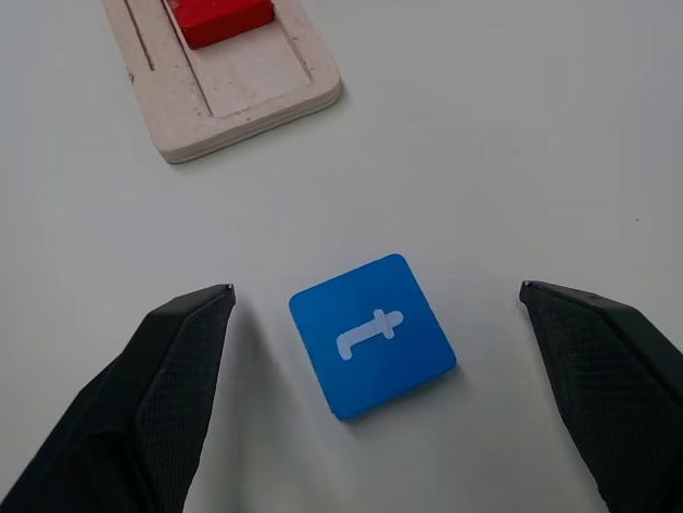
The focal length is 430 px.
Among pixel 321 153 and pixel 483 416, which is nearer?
pixel 483 416

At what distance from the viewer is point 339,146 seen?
0.409ft

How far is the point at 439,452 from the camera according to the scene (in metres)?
0.094

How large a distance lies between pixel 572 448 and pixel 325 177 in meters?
0.089

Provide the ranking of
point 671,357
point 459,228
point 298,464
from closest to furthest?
point 671,357
point 298,464
point 459,228

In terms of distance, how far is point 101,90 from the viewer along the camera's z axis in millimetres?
132

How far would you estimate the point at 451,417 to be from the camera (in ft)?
0.317

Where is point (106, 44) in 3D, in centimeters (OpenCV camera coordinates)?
(-7.7, -7.0, 13.8)

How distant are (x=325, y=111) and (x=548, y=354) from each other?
89 mm

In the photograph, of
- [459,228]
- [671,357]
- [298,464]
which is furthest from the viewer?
[459,228]

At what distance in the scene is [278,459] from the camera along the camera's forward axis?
95 millimetres

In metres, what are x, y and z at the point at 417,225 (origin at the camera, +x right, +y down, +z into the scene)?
(0.020, -0.008, 0.115)

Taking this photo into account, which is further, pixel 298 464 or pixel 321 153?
pixel 321 153

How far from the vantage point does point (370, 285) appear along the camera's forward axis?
10.1 centimetres

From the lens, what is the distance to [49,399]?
100mm

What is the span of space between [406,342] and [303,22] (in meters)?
0.106

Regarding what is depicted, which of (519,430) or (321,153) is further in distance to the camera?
(321,153)

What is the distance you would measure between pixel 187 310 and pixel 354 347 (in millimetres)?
38

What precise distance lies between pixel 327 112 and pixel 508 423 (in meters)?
0.097

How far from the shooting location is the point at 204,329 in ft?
0.265

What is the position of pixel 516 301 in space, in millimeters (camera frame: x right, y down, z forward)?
(43, 11, 107)

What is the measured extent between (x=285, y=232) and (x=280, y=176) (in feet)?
0.058

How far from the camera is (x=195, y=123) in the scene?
0.397 ft
